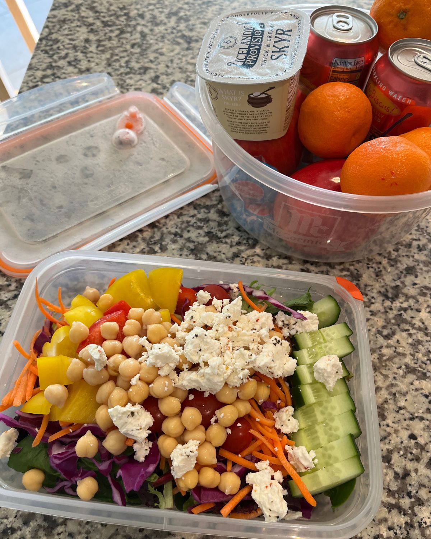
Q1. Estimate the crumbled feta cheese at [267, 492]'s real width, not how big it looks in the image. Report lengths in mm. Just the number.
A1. 18

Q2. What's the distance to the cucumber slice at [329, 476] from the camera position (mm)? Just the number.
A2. 334

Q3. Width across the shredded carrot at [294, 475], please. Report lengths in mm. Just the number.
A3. 4

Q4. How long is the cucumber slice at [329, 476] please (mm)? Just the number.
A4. 46

